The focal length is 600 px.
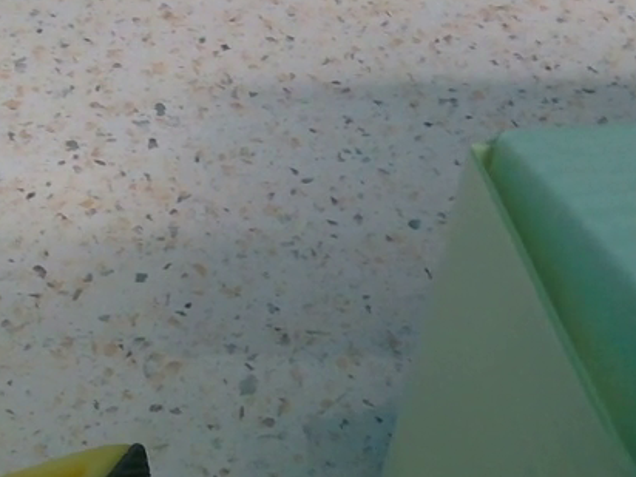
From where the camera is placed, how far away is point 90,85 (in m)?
0.174

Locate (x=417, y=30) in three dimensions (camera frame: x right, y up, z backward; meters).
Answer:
(0.032, 0.067, -0.196)

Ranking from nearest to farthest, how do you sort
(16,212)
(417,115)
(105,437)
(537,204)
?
(537,204), (105,437), (16,212), (417,115)

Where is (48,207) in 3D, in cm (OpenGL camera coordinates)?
(-7.2, 0.8, -15.6)

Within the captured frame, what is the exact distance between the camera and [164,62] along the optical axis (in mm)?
180

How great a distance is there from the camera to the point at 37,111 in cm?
16.8

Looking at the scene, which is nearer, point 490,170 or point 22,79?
point 490,170

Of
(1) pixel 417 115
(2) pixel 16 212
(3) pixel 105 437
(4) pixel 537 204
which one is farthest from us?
(1) pixel 417 115

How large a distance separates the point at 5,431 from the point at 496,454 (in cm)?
11.3

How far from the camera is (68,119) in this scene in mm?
168

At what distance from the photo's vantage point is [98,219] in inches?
6.16

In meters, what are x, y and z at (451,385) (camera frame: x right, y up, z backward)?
(0.018, -0.020, -0.083)

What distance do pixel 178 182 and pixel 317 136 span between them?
42 millimetres

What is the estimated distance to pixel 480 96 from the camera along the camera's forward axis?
0.615 feet

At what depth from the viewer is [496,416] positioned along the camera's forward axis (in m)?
0.070

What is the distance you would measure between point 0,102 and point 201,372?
9.9cm

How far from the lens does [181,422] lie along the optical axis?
13.8 centimetres

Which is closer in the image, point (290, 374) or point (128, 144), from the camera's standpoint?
point (290, 374)

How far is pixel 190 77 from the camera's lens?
0.587ft

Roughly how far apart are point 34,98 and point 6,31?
0.027 m

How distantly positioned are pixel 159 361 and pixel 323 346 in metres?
0.040

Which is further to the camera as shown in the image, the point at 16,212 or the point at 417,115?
the point at 417,115
